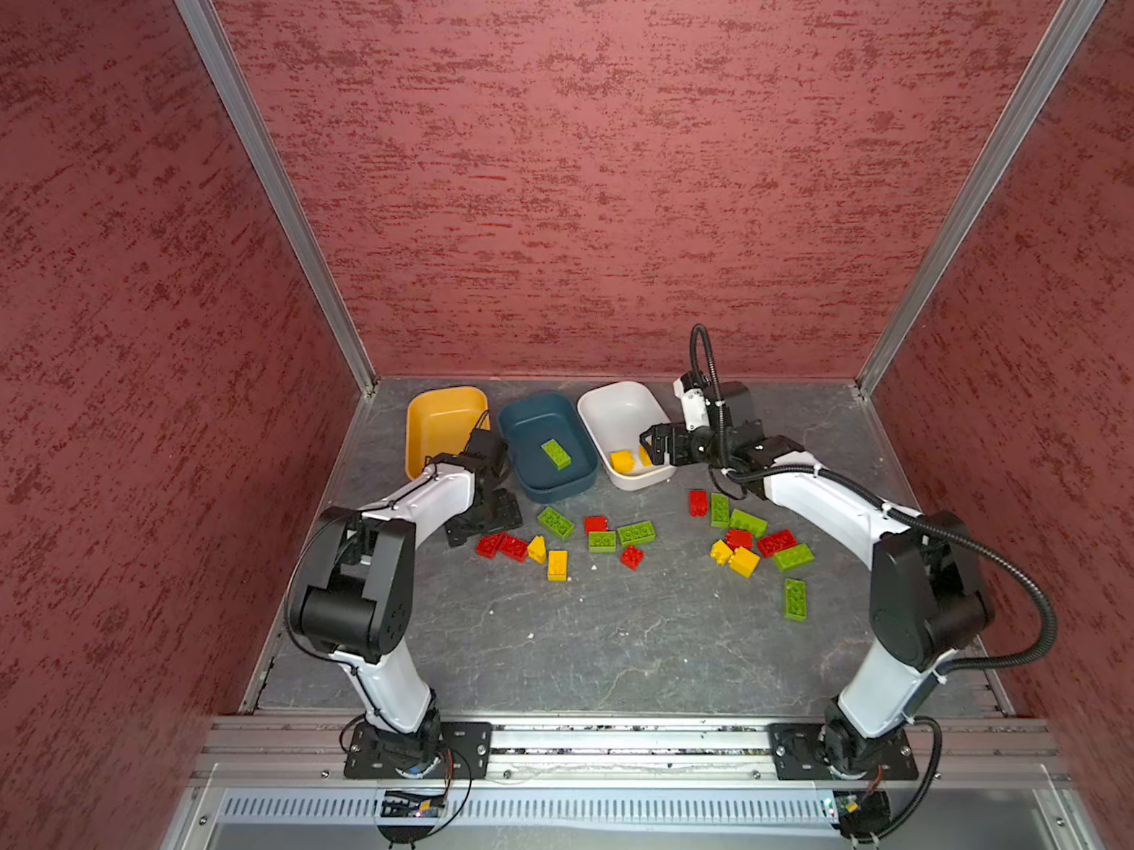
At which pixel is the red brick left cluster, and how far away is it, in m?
(514, 549), 0.946 m
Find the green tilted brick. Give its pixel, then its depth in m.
(550, 517), 0.985 m
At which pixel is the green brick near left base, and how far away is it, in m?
(561, 460), 1.073 m
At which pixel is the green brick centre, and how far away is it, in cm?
(643, 532), 96.5 cm
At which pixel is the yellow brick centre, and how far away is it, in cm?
(622, 461), 105.6 cm
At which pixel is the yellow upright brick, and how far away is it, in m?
(557, 561), 0.940 m
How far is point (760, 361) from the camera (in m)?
1.239
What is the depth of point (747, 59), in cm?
76.0
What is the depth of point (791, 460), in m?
0.645
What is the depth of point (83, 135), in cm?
57.1
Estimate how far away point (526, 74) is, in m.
0.775
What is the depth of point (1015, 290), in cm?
84.1
